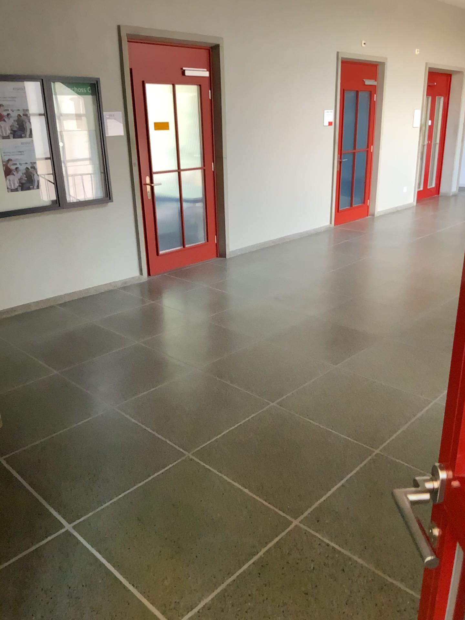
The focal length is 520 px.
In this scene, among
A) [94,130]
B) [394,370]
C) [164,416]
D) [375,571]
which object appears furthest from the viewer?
[94,130]

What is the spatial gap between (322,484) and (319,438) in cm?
37

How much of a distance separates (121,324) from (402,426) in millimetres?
2453

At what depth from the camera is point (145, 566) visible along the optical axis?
6.44ft

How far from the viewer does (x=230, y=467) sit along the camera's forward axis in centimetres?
252

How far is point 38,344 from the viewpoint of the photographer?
3.98 meters

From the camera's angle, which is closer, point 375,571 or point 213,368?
point 375,571

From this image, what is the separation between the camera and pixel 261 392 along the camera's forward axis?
3221mm

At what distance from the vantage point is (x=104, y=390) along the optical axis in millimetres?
3277

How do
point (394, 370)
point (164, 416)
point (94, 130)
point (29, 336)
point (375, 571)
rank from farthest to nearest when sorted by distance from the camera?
1. point (94, 130)
2. point (29, 336)
3. point (394, 370)
4. point (164, 416)
5. point (375, 571)

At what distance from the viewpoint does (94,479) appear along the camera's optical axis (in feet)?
8.04

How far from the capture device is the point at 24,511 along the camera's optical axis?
2260 mm

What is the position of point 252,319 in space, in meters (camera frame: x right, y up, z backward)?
(0.17, -0.14, -4.38)

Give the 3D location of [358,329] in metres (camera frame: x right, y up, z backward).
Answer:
(1.02, -0.21, -4.13)

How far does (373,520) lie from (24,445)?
1.78 m

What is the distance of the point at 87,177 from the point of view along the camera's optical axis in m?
4.88

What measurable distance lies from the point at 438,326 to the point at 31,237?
3.60 m

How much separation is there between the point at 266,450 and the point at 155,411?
0.74 m

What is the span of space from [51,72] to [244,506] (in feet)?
13.0

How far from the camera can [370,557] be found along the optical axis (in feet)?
6.52

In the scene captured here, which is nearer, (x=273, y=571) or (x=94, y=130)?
(x=273, y=571)

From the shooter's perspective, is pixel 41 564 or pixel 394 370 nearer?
pixel 41 564

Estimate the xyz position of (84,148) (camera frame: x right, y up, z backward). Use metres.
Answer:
(-1.37, 1.45, -4.80)
